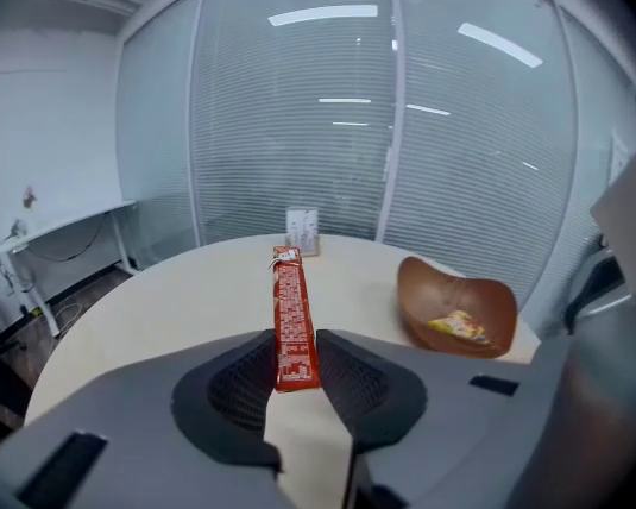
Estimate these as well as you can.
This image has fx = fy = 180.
The surface at (215,106) closer than the long red snack stick near (291,320)? Write 1 for yes and 0 for no. 0
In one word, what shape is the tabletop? Round
So how far is the point near (303,230) from the surface at (163,297)? Use m. around 0.395 metres
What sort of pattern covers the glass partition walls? Thin horizontal stripes
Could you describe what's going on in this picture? A gripper with dark fingertips is holding a long red packet above a pale table. A brown bowl with a yellow packet inside sits on the table, and a small upright card or sign stands near the back. Behind it are glass partition walls, with a white desk off to the left.
